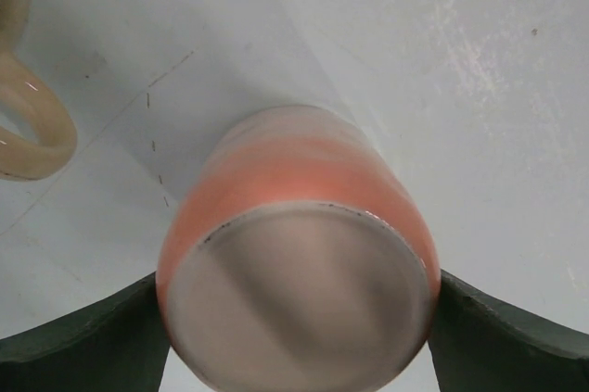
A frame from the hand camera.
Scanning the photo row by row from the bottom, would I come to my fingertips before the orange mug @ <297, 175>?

yes

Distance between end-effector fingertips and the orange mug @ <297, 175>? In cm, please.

5.9cm

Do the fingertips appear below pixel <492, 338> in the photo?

no

